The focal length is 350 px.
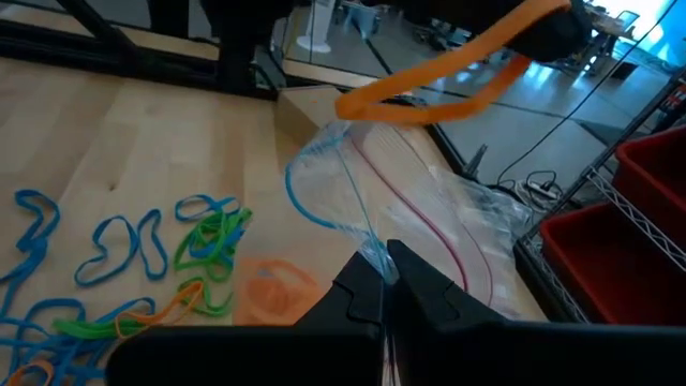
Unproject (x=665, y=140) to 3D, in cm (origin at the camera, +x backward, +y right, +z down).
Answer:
(-99.2, 91.8, -15.3)

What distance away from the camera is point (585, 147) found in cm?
310.3

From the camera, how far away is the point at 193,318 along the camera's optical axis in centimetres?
28.6

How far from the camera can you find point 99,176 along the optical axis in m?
0.366

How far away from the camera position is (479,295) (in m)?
0.398

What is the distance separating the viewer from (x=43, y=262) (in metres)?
0.284

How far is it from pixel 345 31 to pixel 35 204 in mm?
3639

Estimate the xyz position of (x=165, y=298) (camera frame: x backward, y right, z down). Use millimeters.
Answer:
(-293, -153, 88)

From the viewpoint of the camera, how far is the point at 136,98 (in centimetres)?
48.7

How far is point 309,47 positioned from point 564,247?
2.449 metres

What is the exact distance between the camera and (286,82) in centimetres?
62.3

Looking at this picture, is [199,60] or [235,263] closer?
[235,263]

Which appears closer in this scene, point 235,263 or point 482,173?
point 235,263

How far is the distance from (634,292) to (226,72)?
131.6cm

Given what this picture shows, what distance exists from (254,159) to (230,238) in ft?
0.485

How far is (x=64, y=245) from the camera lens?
11.83 inches

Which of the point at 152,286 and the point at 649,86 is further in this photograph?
the point at 649,86

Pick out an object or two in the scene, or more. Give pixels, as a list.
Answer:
- single orange band (450, 69)
